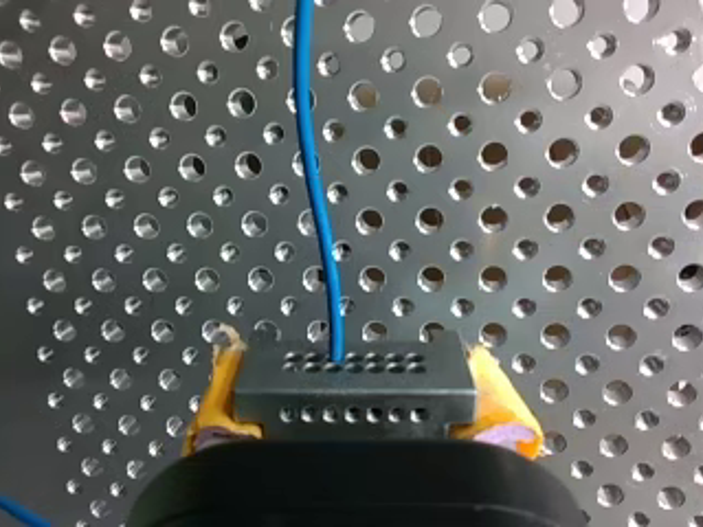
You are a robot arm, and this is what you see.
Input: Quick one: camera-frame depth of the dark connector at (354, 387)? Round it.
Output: approx. 11 cm
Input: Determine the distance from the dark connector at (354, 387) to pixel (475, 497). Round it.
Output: approx. 4 cm
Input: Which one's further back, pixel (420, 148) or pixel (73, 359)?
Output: pixel (73, 359)
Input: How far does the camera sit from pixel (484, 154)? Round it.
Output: approx. 21 cm
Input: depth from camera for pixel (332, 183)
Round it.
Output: approx. 22 cm
